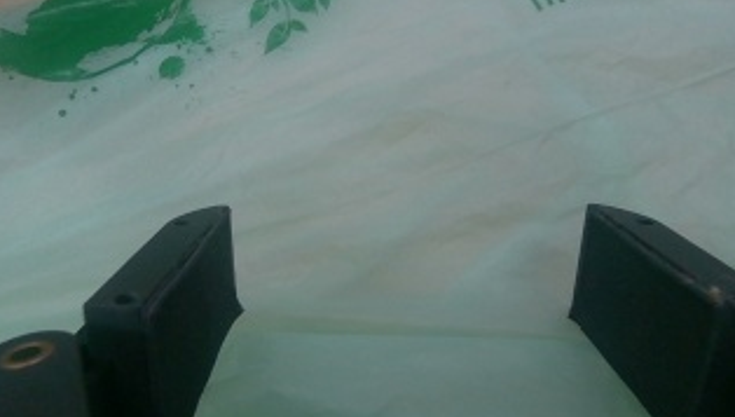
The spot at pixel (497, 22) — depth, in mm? 144 mm
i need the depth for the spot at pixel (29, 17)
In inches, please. 6.8 in
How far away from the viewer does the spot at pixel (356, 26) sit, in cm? 15.1 cm
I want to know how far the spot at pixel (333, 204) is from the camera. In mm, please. 132 mm
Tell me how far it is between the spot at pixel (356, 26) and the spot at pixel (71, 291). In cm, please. 10.9 cm
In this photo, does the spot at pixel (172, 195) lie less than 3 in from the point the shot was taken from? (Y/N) N
